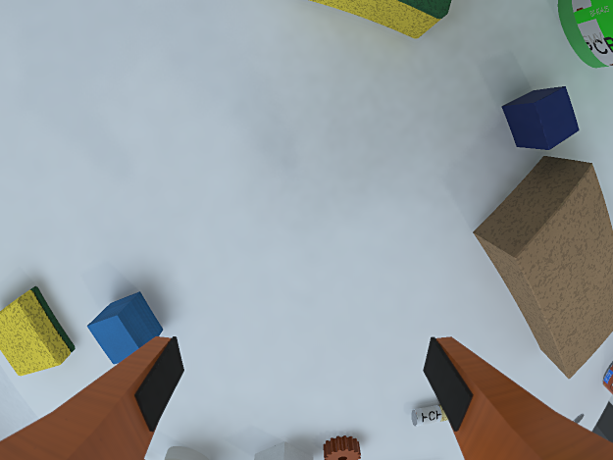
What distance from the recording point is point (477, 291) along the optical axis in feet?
0.558

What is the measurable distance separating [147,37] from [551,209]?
227 mm

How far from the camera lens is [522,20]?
12.2 centimetres

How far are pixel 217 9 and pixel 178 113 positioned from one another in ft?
0.196

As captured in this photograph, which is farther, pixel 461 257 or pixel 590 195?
pixel 461 257

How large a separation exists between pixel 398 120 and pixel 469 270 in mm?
98

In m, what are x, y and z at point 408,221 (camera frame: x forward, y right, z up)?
(0.157, 0.055, 0.005)

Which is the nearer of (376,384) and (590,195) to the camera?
(590,195)

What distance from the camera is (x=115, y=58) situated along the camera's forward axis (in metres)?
0.129

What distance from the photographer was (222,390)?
189 millimetres

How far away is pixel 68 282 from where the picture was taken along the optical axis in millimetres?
166

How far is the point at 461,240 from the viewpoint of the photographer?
161mm

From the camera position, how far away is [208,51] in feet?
0.431

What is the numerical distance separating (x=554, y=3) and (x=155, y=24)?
0.254 meters

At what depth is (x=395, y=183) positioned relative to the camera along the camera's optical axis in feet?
0.497

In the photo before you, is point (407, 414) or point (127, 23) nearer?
point (127, 23)

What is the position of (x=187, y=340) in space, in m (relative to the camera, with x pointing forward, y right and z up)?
(0.177, -0.077, -0.071)
